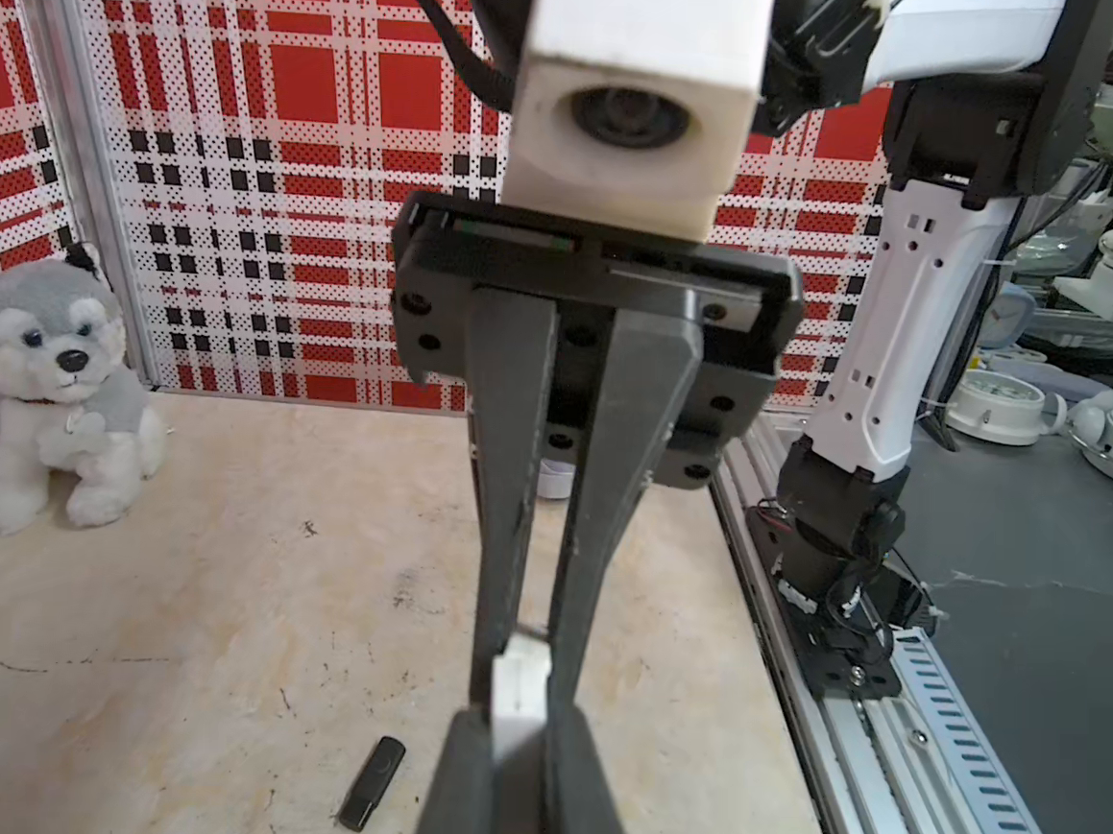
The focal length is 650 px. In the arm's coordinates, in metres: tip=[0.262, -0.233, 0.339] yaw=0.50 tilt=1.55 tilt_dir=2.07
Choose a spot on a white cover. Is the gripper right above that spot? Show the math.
White cover: pixel (520, 696)
Spot straight below the gripper: (514, 742)
Gap right in the image ≈ 0.000 m
Gap up in the image ≈ 0.002 m
Image right, in the arm's axes = (cos(yaw), sin(yaw)) = (cos(0.50), sin(0.50)) = (0.878, 0.479)
Image up, in the arm's axes = (-sin(yaw), cos(yaw)) = (-0.479, 0.878)
Move = gap right * image right + gap up * image up = 0.000 * (0.878, 0.479) + 0.002 * (-0.479, 0.878) = (-0.001, 0.002) m
Goal = tip + move = (0.262, -0.233) + (-0.001, 0.002) = (0.261, -0.231) m
Distance to move = sqrt((-0.001)^2 + 0.002^2) = 0.002 m
Lined up (within 0.02 m)? 0.002 < 0.02, so yes
